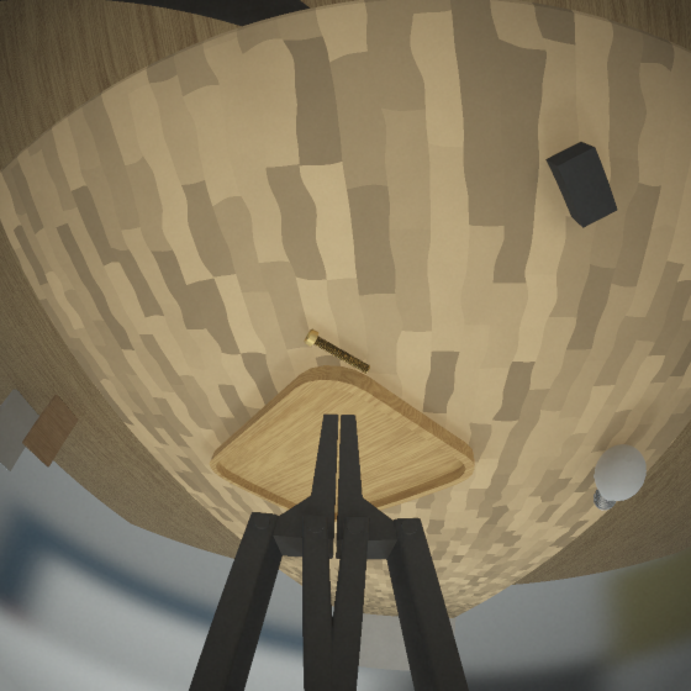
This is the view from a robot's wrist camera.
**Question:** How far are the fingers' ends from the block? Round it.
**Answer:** About 0.14 meters.

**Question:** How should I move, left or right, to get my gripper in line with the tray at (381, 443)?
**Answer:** Right.

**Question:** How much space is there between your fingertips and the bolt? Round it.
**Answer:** About 0.08 meters.

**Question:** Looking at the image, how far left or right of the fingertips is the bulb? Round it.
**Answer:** Right by 0.22 meters.

